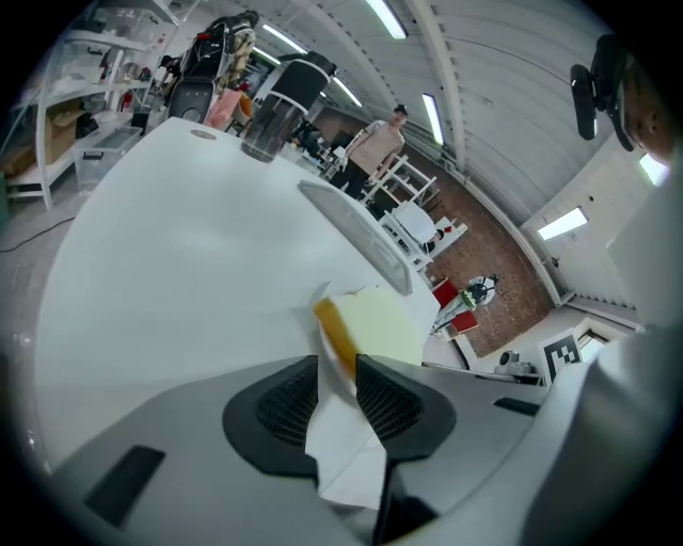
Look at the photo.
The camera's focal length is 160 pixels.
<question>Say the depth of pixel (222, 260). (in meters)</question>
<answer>0.113 m.</answer>
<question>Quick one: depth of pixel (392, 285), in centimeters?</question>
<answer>32.0 cm.</answer>
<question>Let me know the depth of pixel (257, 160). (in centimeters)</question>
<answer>28.3 cm.</answer>
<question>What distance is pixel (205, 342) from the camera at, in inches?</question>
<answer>2.9 in.</answer>
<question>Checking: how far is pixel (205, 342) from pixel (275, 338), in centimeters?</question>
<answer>4.6 cm.</answer>
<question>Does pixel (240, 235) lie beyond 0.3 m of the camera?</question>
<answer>No.</answer>
